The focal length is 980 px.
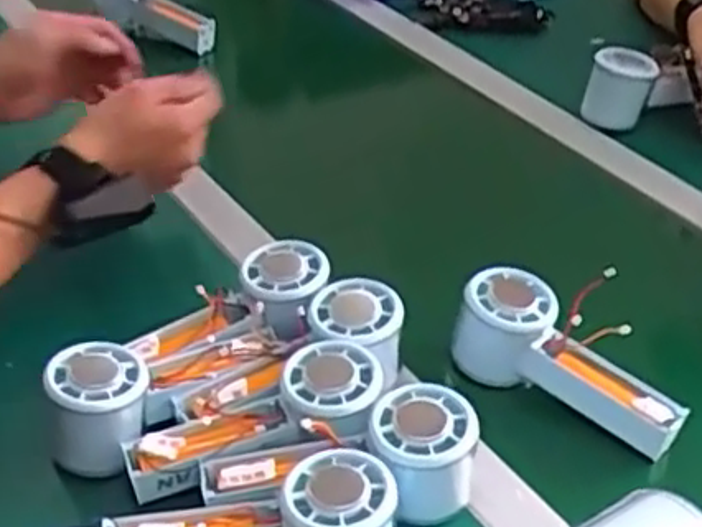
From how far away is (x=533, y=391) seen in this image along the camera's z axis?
25.77 inches

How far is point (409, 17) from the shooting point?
3.830 feet

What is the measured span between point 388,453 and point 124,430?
0.152m

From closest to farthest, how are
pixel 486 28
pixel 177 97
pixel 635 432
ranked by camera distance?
1. pixel 635 432
2. pixel 177 97
3. pixel 486 28

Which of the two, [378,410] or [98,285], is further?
[98,285]

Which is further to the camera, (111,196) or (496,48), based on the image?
(496,48)

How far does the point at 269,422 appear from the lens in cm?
55.9

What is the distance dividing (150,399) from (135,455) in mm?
36

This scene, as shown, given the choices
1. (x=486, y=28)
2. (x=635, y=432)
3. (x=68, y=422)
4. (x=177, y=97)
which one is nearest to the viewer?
(x=68, y=422)

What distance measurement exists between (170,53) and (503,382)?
58.4 centimetres

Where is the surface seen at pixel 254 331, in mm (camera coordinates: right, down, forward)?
(-62, 44, 619)

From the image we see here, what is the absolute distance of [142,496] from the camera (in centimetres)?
53.9

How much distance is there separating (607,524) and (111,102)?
51.8 cm

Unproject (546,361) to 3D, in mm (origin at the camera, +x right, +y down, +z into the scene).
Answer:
(126, 63, 637)

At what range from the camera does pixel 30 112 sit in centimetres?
76.5

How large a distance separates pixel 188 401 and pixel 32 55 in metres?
0.321

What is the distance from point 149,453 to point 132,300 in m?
0.140

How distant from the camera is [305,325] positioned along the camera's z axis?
1.980 ft

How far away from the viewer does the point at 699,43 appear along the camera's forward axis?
0.912m

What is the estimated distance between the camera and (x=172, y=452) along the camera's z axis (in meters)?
0.545

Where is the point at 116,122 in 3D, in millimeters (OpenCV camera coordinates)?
(-179, -107, 739)

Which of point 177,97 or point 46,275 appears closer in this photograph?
point 46,275

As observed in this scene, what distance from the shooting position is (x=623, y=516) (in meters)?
0.382
